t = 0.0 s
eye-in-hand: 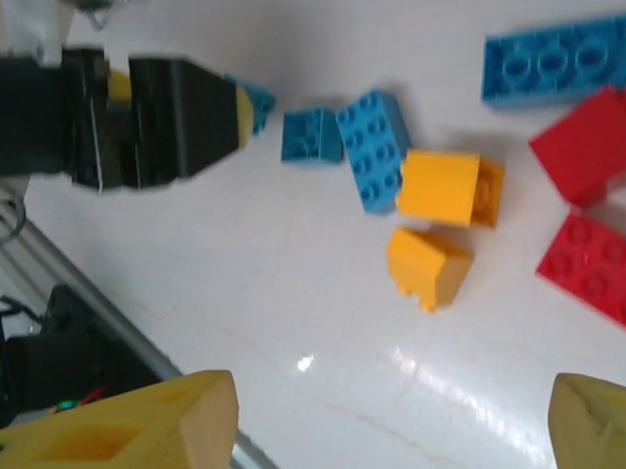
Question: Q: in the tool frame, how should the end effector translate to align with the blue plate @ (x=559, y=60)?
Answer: Right 7.3 cm, up 4.0 cm

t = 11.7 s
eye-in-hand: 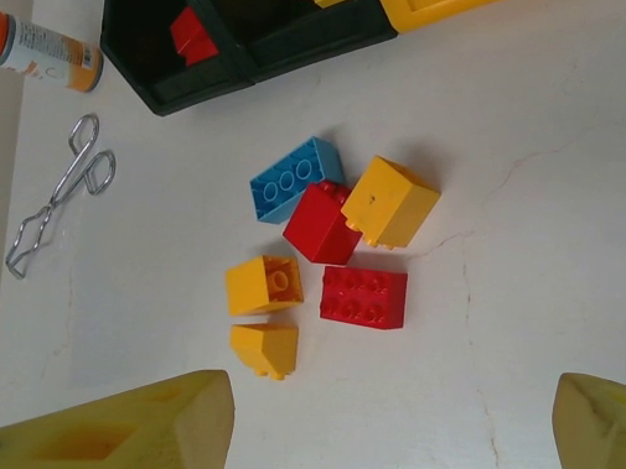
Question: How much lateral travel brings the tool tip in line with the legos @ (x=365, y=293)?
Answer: Left 1.5 cm

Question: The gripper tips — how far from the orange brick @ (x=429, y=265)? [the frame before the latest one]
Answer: 13.3 cm

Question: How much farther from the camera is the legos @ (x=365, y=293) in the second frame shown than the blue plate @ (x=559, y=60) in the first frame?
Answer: 6.2 cm

